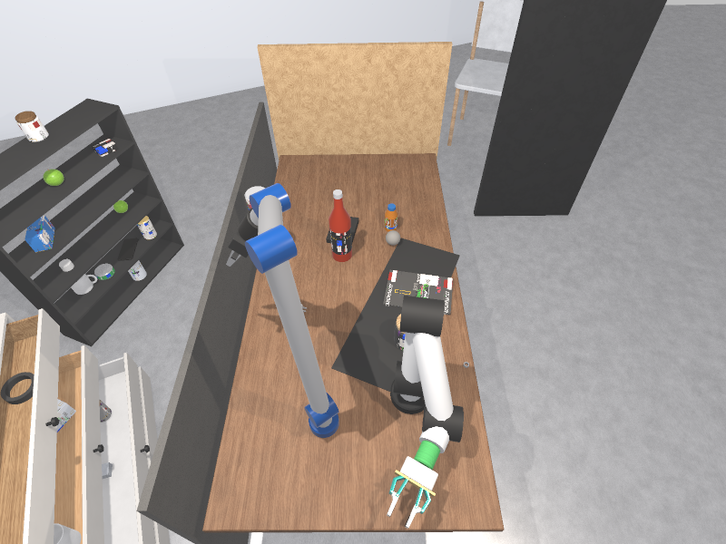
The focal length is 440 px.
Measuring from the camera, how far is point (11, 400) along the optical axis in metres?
1.377

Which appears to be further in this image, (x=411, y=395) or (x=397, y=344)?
(x=397, y=344)

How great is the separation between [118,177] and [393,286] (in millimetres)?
1518

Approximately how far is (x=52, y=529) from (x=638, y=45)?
274.1cm

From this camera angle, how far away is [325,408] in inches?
44.40

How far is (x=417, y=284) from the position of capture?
1549 millimetres

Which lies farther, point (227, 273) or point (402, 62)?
point (402, 62)

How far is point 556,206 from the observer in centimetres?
262.7

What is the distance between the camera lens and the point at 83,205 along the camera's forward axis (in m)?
2.003

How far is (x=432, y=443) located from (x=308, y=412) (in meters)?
0.329

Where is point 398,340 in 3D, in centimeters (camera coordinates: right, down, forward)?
(11.1, 21.2, 135.4)

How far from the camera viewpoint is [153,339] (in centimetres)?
215.2

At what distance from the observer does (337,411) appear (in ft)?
3.799

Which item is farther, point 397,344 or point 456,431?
point 397,344

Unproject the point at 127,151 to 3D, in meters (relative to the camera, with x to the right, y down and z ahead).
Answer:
(-1.129, -0.576, 2.099)

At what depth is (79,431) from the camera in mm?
1591

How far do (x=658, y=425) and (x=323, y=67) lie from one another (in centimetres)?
203.5

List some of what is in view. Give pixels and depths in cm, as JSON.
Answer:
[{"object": "bottle", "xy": [340, 229], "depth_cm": 150.9}, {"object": "book", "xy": [417, 287], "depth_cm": 153.9}]
